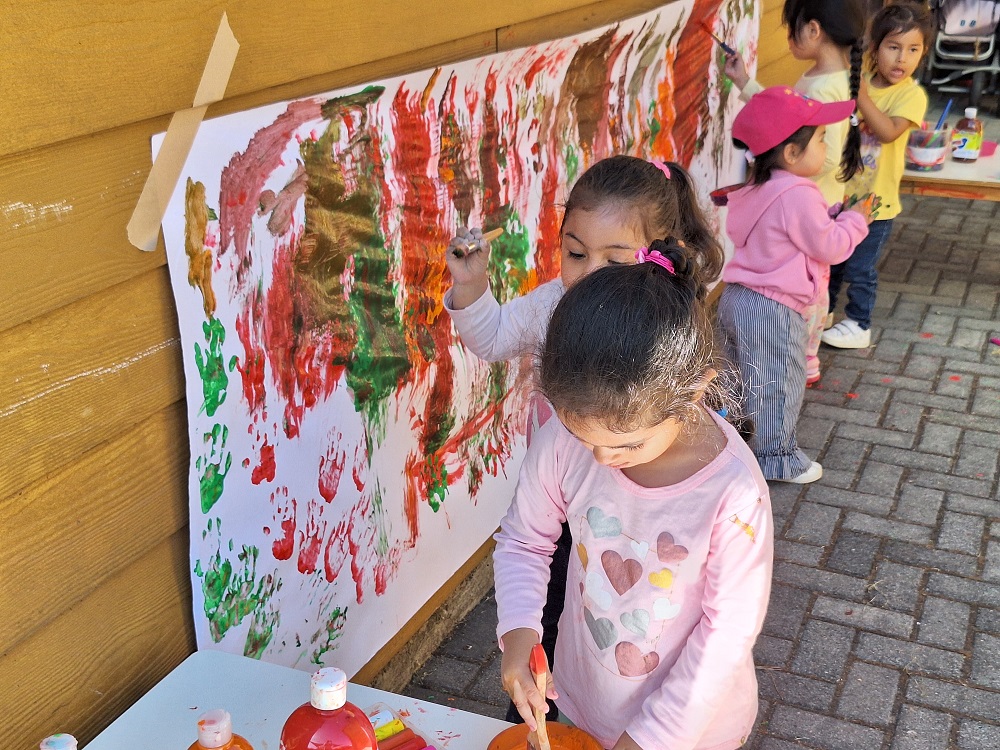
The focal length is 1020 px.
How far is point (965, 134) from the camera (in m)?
5.906
